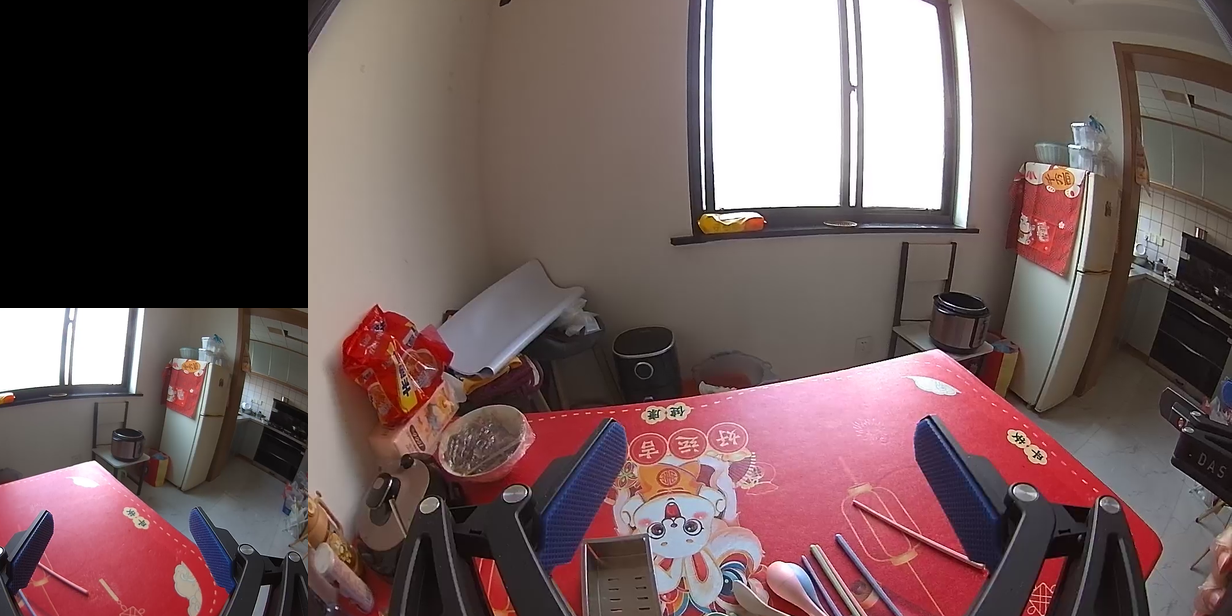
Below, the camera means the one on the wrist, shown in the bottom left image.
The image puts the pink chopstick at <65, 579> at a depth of 1.1 ft.
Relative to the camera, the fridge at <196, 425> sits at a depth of 5.8 ft.
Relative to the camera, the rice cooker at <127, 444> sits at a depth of 4.8 ft.
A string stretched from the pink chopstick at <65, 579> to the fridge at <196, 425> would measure 5.4 ft.
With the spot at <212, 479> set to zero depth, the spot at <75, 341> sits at -3.8 ft.
